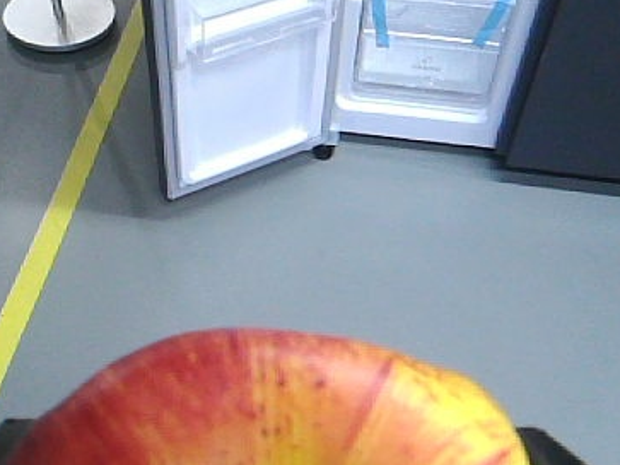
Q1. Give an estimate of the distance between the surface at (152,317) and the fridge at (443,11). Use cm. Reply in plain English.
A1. The surface at (152,317) and the fridge at (443,11) are 82.3 cm apart.

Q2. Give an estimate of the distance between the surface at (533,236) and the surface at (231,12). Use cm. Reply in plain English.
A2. The surface at (533,236) and the surface at (231,12) are 75.6 cm apart.

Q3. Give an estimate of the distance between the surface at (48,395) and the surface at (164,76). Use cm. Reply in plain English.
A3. The surface at (48,395) and the surface at (164,76) are 57.9 cm apart.

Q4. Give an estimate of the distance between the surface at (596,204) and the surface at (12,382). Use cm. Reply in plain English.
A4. The surface at (596,204) and the surface at (12,382) are 121.6 cm apart.

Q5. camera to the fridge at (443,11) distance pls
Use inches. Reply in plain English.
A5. The z-distance from the camera to the fridge at (443,11) is 66.8 in.

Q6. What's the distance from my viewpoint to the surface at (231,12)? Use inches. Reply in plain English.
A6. From the lens, the surface at (231,12) is about 56.2 in away.

